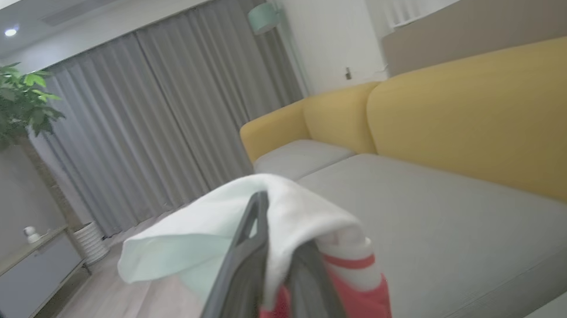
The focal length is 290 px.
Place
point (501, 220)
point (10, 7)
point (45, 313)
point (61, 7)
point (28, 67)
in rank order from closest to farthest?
point (501, 220), point (45, 313), point (10, 7), point (61, 7), point (28, 67)

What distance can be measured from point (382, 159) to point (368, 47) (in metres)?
0.860

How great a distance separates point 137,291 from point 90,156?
7.177ft

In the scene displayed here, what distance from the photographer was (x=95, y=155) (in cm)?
326.9

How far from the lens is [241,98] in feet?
11.650

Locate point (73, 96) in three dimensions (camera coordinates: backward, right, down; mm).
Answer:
(-3145, -2389, -716)

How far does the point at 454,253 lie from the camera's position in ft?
2.046

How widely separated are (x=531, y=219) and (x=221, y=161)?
3241mm

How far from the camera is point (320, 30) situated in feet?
7.974

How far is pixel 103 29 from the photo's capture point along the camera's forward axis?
3.097m

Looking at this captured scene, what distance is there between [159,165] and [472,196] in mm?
3341

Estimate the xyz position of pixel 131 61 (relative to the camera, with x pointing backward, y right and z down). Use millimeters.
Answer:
(-3235, -1737, -1124)

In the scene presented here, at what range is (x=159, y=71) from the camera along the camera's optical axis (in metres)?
3.307

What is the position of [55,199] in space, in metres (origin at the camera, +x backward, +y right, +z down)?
(-2.632, -2.227, 0.388)

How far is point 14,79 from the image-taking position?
7.750 ft

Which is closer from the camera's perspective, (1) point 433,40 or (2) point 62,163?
(1) point 433,40

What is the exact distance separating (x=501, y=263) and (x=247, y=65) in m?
3.358

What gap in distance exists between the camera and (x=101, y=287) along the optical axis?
2.040 meters

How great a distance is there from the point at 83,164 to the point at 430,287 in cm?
379.3

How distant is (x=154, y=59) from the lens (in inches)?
129.30

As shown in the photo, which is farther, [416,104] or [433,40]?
[433,40]

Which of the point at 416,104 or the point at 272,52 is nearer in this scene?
the point at 416,104

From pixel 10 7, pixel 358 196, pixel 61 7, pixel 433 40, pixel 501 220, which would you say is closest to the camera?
pixel 501 220
